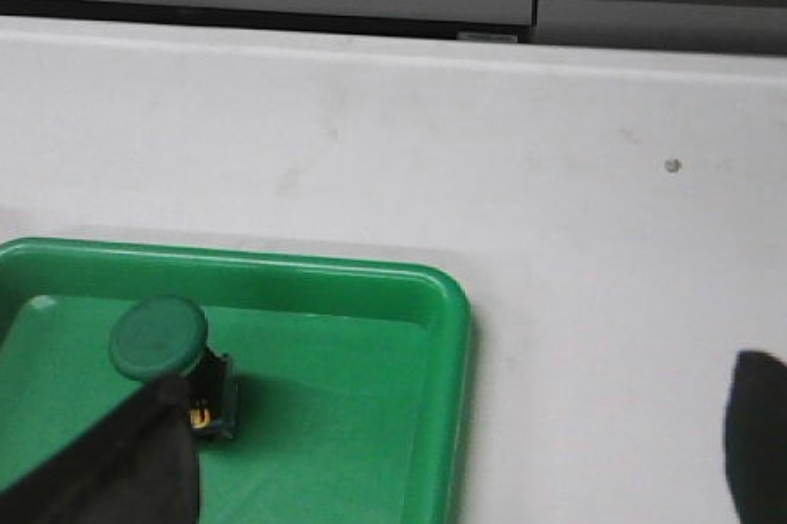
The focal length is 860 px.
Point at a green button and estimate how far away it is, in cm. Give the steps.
Location: (160, 336)
Opposite edges: (111, 337), (205, 337)
Apparent span = 205 - 111 = 94 px
Actual span ~ 3.7 cm
Distance from the camera = focal length * actual span / apparent span = 860 * 3.7 / 94 = 33.9 cm
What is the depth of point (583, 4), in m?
0.532
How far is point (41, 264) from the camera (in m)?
0.438
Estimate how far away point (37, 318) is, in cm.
43.9
